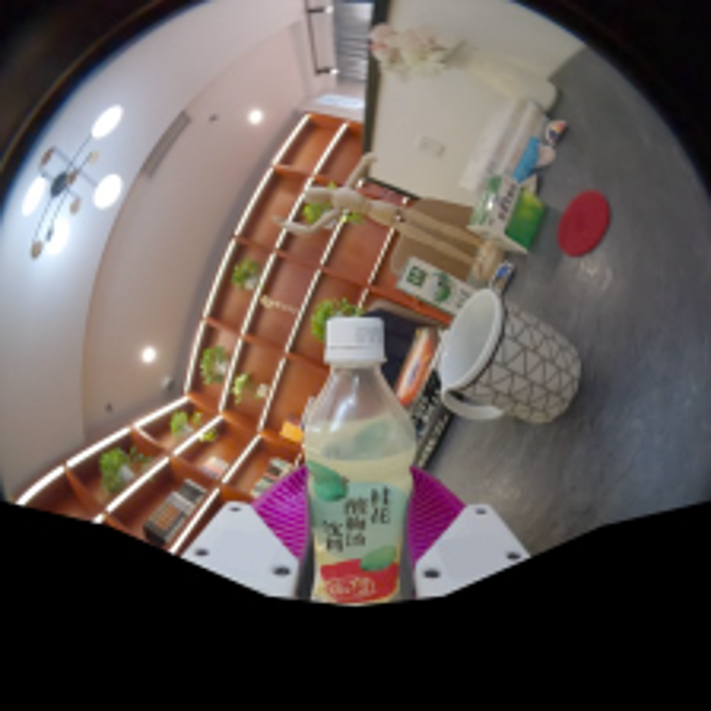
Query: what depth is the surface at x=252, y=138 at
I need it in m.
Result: 1.78
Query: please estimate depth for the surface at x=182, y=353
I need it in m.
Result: 2.36
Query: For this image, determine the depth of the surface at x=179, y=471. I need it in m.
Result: 1.57
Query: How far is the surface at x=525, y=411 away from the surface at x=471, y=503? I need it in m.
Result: 0.12
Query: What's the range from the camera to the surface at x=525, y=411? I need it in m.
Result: 0.17
